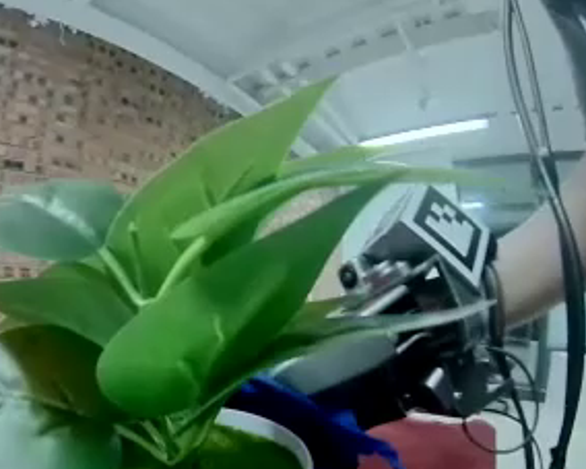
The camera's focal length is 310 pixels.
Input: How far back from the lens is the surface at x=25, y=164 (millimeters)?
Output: The surface at x=25, y=164 sits 1365 mm from the camera.
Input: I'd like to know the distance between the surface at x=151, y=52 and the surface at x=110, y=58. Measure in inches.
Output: The actual distance between the surface at x=151, y=52 and the surface at x=110, y=58 is close to 17.6 in.
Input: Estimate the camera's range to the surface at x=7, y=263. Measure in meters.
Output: Relative to the camera, the surface at x=7, y=263 sits at a depth of 1.157 m.
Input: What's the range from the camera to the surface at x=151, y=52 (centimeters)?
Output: The surface at x=151, y=52 appears at a camera distance of 241.8 cm.
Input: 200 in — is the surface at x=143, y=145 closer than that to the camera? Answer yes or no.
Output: yes
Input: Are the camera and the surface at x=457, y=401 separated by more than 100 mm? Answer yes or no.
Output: yes
